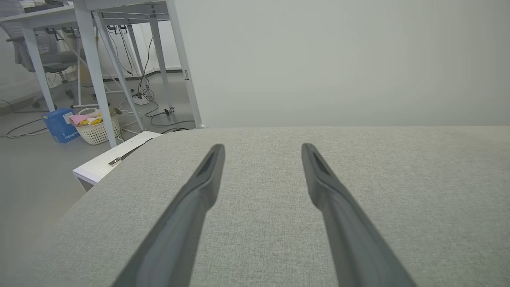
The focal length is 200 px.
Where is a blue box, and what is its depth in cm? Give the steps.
Pixel: (57, 120)
Opposite edges: (56, 110), (68, 141)
Apparent span = √((68 − 56)² + (141 − 110)²) = 33 px
Actual span ≈ 22.4 cm
Depth = focal length × actual span / apparent span = 200 × 22.4 / 33 = 135.8 cm
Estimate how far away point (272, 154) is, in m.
0.357
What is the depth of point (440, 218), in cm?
21.9
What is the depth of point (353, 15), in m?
0.516
